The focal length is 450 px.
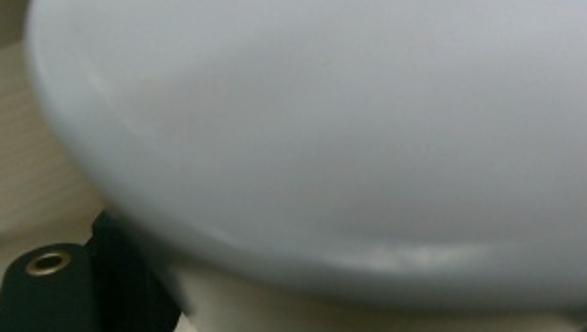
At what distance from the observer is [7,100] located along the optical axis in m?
0.177

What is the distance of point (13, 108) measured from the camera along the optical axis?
0.175 meters

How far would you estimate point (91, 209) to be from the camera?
15.7cm

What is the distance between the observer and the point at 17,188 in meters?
0.158

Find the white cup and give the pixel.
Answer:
(396, 128)

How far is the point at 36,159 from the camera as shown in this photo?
0.539ft
